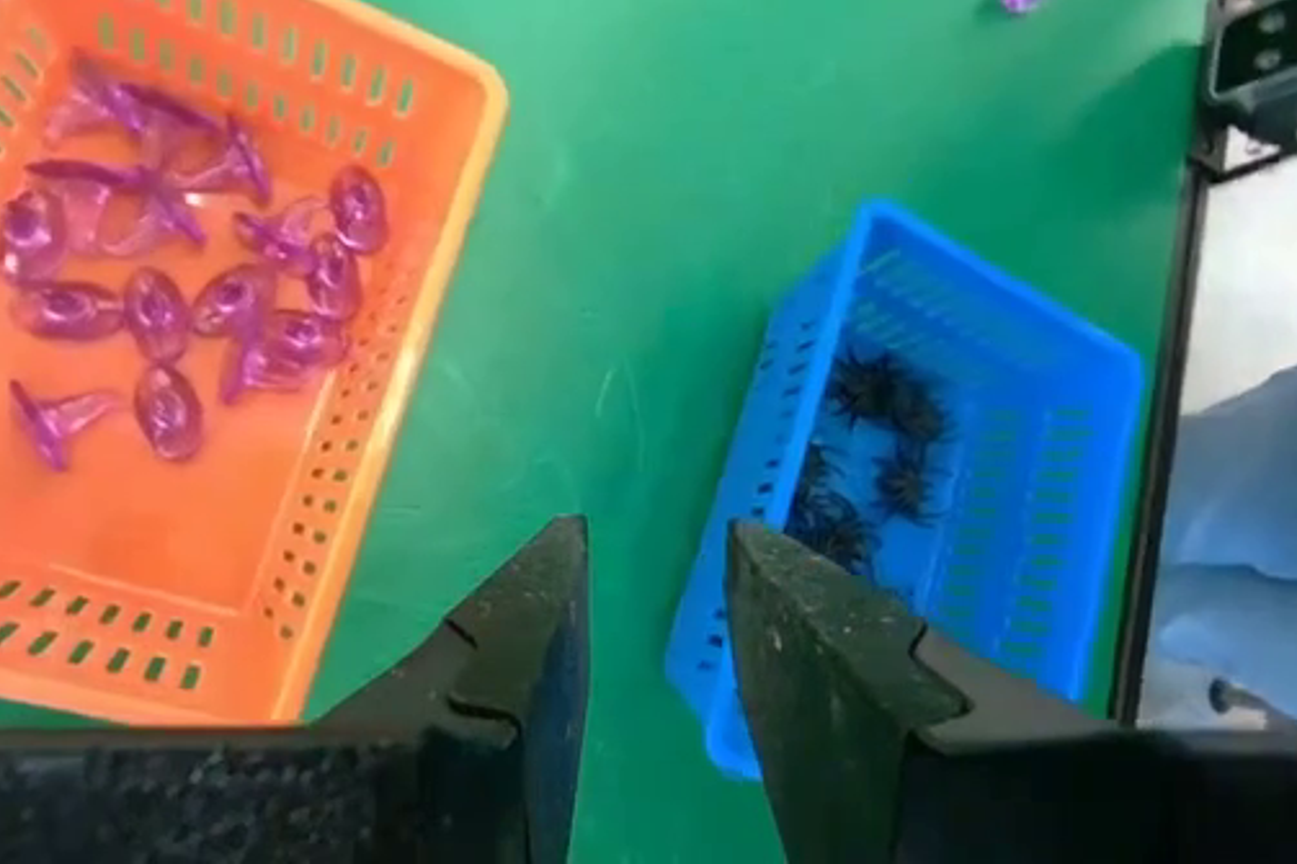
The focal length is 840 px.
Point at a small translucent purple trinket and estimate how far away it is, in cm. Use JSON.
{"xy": [168, 401], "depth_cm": 20.8}
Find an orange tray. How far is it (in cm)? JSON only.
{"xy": [117, 591], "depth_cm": 19.9}
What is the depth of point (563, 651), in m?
0.073
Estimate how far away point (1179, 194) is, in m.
0.358
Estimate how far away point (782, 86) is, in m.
0.289
